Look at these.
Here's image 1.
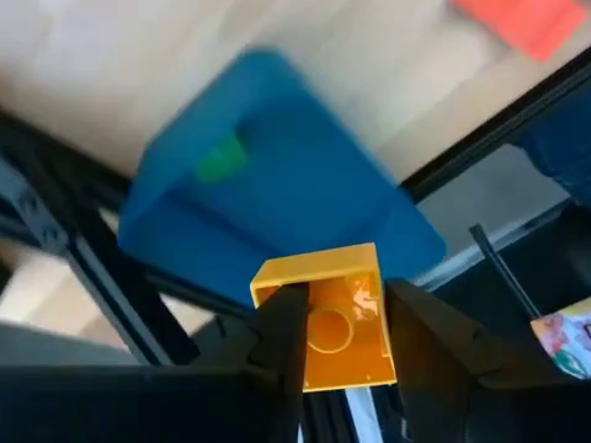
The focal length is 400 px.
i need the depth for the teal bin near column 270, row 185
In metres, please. 0.286 meters
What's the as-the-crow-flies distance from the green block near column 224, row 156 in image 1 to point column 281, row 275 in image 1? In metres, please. 0.148 meters
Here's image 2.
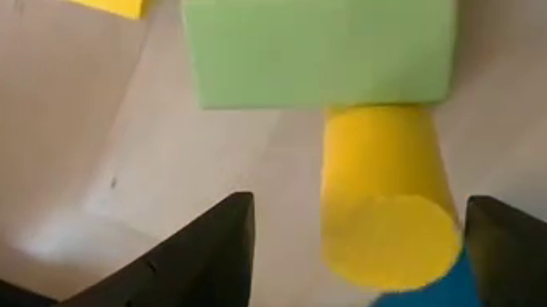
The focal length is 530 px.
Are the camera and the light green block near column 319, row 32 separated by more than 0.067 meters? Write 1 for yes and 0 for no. 1
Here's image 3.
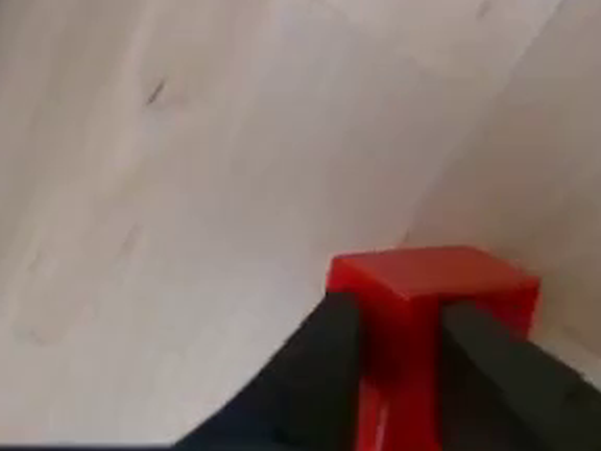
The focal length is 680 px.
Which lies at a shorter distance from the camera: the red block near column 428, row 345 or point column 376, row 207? the red block near column 428, row 345
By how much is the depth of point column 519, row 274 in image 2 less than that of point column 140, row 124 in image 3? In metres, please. 0.053 meters
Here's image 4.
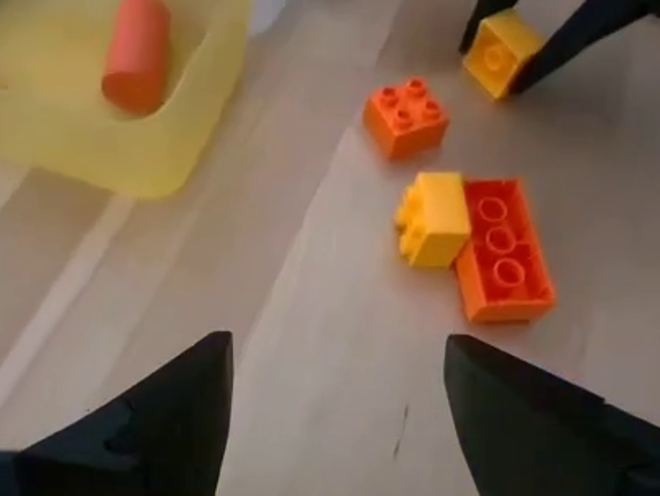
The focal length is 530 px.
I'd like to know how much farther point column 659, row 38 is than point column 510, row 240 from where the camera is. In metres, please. 0.109 meters
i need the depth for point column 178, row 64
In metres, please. 0.302 meters
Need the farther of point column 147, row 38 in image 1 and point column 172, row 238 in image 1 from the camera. point column 172, row 238 in image 1
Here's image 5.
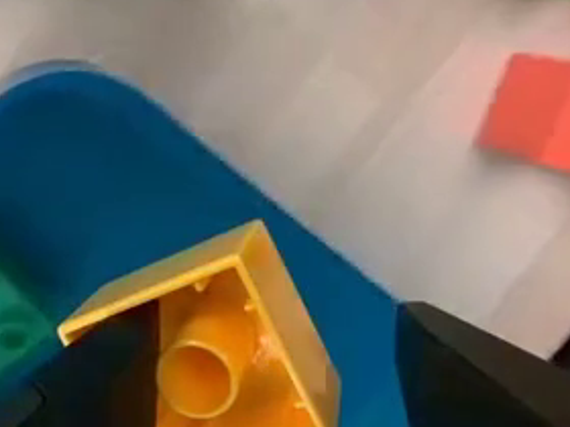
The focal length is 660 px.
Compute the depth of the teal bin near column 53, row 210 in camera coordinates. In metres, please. 0.174 meters
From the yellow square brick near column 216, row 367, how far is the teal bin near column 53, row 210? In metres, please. 0.091 meters
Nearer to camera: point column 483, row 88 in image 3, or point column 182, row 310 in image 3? point column 483, row 88 in image 3
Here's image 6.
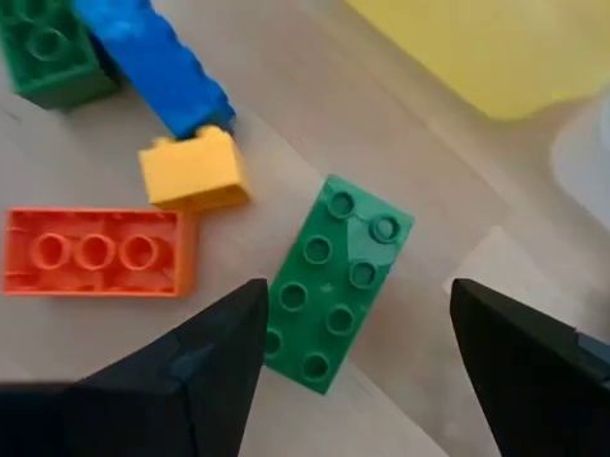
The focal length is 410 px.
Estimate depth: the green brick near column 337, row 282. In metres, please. 0.132 meters
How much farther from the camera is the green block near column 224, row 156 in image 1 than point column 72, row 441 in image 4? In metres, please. 0.175 meters
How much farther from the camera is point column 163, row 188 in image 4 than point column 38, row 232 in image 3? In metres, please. 0.107 meters
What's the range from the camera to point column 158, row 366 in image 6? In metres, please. 0.061 meters
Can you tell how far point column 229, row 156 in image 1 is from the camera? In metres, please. 0.235 meters
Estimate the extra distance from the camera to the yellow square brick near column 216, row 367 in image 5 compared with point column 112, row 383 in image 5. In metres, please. 0.031 meters
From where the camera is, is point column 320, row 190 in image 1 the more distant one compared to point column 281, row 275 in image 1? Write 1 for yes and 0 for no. 1
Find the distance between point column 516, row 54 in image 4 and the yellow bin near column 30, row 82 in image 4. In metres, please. 0.266 meters
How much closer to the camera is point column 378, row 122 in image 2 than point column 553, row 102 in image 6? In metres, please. 0.057 meters
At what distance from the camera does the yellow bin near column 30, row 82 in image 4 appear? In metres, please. 0.286 meters
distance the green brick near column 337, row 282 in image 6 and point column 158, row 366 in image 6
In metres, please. 0.077 meters
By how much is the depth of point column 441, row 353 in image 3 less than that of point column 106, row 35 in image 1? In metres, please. 0.102 meters
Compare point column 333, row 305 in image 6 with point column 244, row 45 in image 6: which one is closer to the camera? point column 333, row 305 in image 6
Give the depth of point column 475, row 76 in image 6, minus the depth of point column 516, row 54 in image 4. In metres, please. -0.110 meters
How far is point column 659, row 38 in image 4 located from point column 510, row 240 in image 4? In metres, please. 0.207 meters
